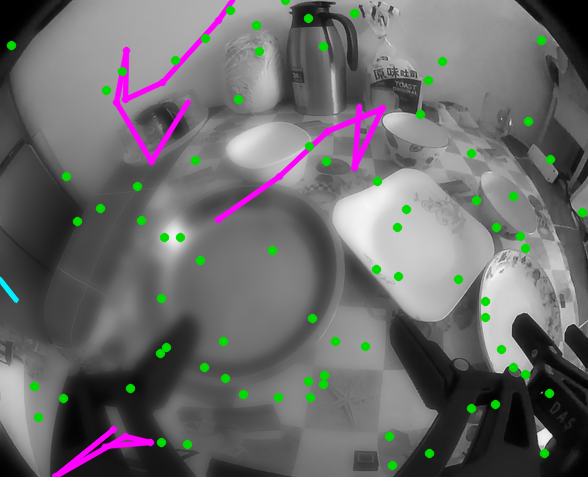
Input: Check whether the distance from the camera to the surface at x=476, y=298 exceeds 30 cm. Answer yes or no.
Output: No
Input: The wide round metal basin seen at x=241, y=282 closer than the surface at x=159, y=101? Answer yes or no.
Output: Yes
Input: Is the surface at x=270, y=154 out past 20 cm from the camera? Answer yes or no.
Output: Yes
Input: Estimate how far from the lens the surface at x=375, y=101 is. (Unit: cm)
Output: 39.3 cm
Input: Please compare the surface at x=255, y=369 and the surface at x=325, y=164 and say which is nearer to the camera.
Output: The surface at x=255, y=369
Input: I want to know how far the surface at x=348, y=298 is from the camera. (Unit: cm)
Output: 22.2 cm
